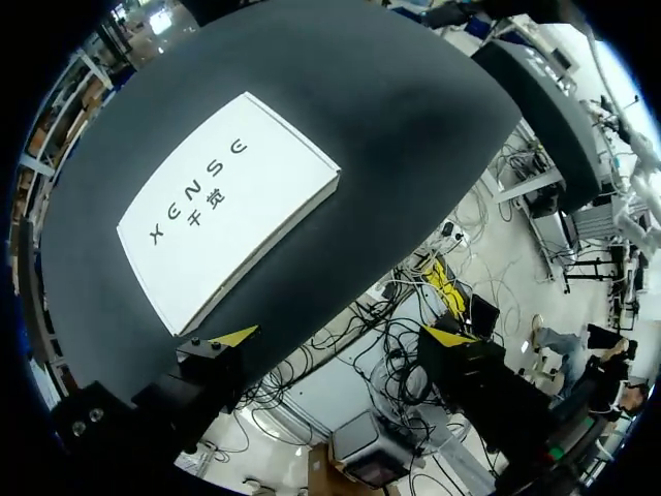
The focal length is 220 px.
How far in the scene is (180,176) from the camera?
0.146 metres

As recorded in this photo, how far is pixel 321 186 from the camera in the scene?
157 mm

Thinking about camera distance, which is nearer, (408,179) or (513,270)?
(408,179)

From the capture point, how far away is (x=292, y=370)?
0.872m

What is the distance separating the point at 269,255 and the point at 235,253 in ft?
0.153

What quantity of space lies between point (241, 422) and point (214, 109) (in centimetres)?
130.6

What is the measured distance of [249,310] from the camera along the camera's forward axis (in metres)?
0.185

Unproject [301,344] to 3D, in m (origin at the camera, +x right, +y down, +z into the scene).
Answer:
(-0.036, 0.083, 0.189)

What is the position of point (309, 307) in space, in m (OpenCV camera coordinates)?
(-0.028, 0.047, 0.191)

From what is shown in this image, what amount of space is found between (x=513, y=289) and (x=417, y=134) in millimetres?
1375

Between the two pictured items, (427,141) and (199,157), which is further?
(427,141)

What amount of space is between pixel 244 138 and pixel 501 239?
1.410m

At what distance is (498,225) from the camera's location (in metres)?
1.073

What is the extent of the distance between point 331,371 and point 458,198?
0.853m

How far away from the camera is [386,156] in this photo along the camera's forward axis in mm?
211

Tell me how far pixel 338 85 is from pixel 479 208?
118.2 cm

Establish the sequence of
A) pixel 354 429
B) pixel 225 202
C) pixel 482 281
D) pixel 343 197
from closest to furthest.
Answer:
pixel 225 202
pixel 343 197
pixel 354 429
pixel 482 281

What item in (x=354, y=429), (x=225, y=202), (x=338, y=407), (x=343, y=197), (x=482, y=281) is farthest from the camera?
(x=482, y=281)

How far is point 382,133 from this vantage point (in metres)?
0.214

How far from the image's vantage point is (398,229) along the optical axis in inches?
8.07

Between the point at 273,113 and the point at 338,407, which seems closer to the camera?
the point at 273,113

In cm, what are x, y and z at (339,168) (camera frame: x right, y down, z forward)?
(-0.1, -6.8, 16.1)

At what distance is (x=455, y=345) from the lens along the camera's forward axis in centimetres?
7.6
